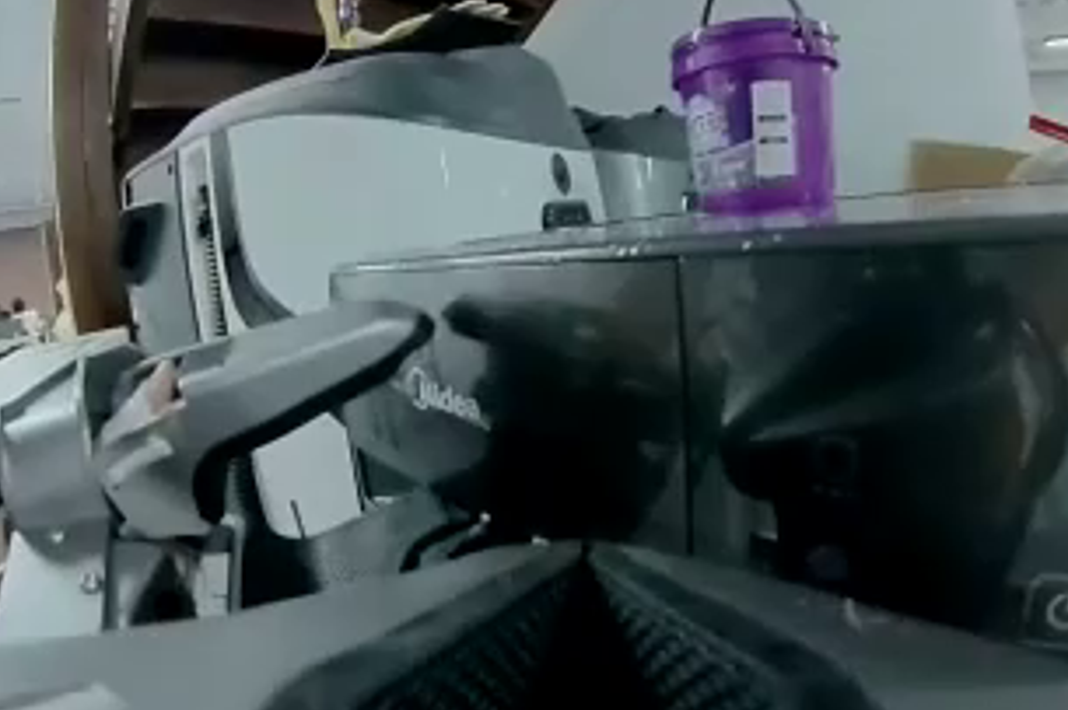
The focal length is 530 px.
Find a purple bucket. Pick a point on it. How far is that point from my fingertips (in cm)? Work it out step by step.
Where the fingertips would meet: at (557, 534), depth ≈ 10.7 cm
Purple bucket: at (747, 78), depth ≈ 43.7 cm
Ahead = object depth - fingertip depth = 43.7 - 10.7 = 33.0 cm
Right of the fingertips ≈ 14.4 cm
Down from the fingertips ≈ -23.4 cm
Total distance = sqrt(ahead^2 + right^2 + down^2) = sqrt(33.0^2 + 14.4^2 + (-23.4)^2) = 42.9 cm
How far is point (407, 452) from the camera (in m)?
0.209
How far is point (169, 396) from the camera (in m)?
0.125
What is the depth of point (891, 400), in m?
0.096
